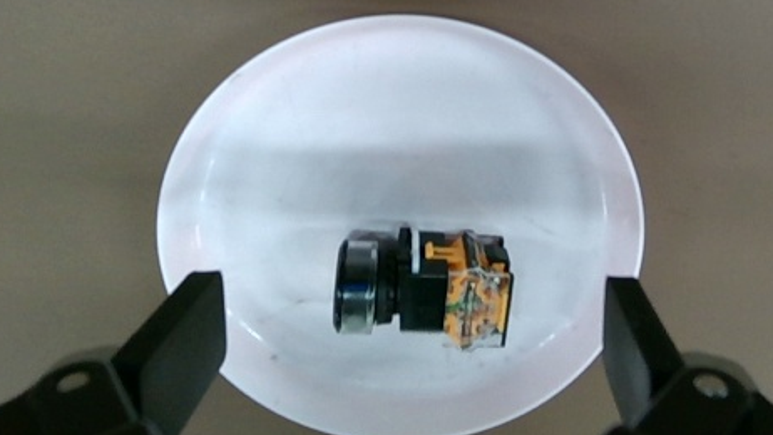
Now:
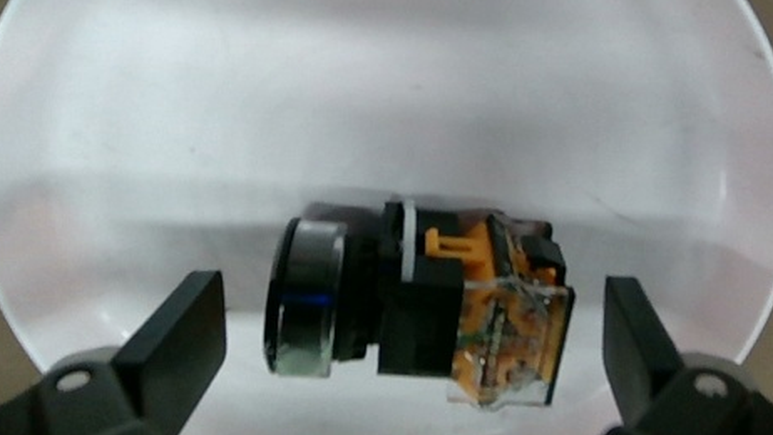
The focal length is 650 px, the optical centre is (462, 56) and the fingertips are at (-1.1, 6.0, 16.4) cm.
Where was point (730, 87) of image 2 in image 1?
[601, 151]
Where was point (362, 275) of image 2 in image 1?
[389, 271]
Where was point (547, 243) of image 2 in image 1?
[500, 248]
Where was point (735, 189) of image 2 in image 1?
[611, 210]
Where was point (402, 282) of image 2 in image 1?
[412, 275]
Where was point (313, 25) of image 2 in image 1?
[354, 125]
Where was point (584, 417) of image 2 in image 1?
[533, 361]
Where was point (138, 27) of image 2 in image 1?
[250, 130]
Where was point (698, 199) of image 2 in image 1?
[590, 218]
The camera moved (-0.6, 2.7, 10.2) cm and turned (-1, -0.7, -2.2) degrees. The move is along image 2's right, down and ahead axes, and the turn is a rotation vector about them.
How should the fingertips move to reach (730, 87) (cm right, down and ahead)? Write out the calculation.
In image 1: (601, 151)
Lens distortion: small
Corrected for the turn = (601, 151) rotated by (1, 0.7, 2.2) degrees = (605, 145)
Disparity in x = 605 - 730 = -125 px
Pixels from centre = 605 - 462 = 143 px
Depth = (focal length * move right - pixels from centre * move ahead) / disparity = (650 * (-0.6) - 143 * 10.2) / (-125) = (-390 - 1458.6) / (-125) = -1848.6 / (-125) = 14.8 cm
Right of the camera = (x - centre x) * depth / focal length = (730 - 462) * 14.8 / 650 = 6.1 cm
Down from the camera = (y - centre y) * depth / focal length = (87 - 56) * 14.8 / 650 = 0.7 cm
From the fingertips = (right, down, depth) - fingertips = (6.1, 0.7, 14.8) - (-1.1, 6.0, 16.4) = (7.2, -5.3, -1.6) cm
Between the fingers? no
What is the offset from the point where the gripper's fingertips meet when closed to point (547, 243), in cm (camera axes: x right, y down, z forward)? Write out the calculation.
In image 1: (500, 248)
Lens distortion: too large to triangulate
Estimated depth ≈ 15.6 cm
Right of the camera = (x - centre x) * depth / focal length = (547 - 462) * 15.6 / 650 = 2.0 cm
Down from the camera = (y - centre y) * depth / focal length = (243 - 56) * 15.6 / 650 = 4.5 cm
From the fingertips = (right, down, depth) - fingertips = (2.0, 4.5, 15.6) - (-1.1, 6.0, 16.4) = (3.1, -1.5, -0.8) cm
Between the fingers? maybe
